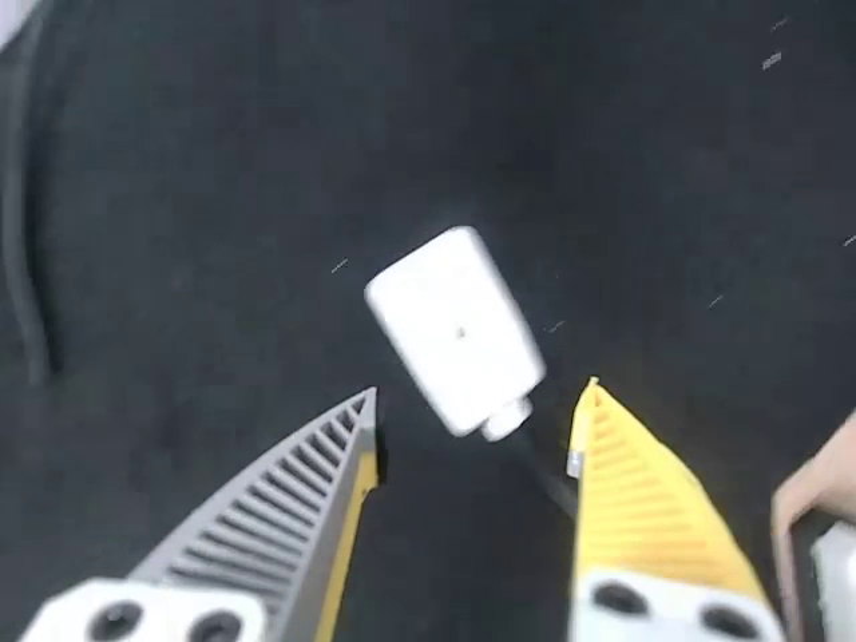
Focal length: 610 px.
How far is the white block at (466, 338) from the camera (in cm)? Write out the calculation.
Physical span ≈ 3.9 cm
Edges: (409, 373), (519, 307)
Span in the image = √((519 - 409)² + (373 - 307)²) = 128 px
Distance from the camera = focal length × physical span / span in the image = 610 × 3.9 / 128 = 18.6 cm
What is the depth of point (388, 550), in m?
0.181
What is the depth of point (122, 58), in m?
0.191
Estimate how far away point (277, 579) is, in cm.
8.0
